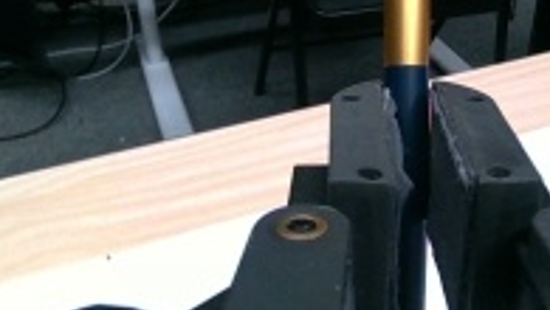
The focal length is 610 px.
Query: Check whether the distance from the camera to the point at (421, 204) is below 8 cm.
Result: No.
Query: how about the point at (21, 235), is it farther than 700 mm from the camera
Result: No.
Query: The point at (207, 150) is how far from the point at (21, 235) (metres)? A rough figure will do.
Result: 0.10 m.
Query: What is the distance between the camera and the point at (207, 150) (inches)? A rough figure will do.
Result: 14 in.
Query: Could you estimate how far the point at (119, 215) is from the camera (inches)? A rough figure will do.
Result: 12 in.
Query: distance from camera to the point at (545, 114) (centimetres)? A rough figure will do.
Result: 38 cm.
